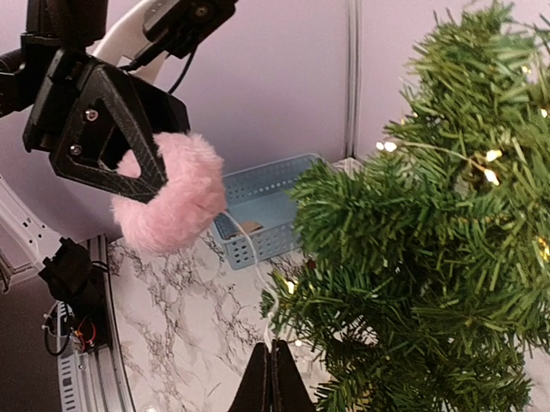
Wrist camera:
- In terms of distance to the camera, which is greater: pixel (x=470, y=102) or pixel (x=45, y=230)?
- Pixel (x=45, y=230) sits farther back.
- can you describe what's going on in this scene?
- a black robot gripper is holding a fluffy pink ball with a white string next to an artificial christmas tree with small warm lights. behind them is a light blue plastic basket on a white marble-patterned surface. part of another robot arm shows on the left, and the tips of another gripper poke in at the bottom.
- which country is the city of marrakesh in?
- marrakesh is in morocco.
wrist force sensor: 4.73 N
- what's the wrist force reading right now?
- 4.73 N
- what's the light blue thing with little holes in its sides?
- it's a plastic basket.
- How far away from the viewer does the pom-pom near (x=172, y=202) sit?
- Roughly 4 inches.
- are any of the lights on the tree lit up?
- yes, several are glowing
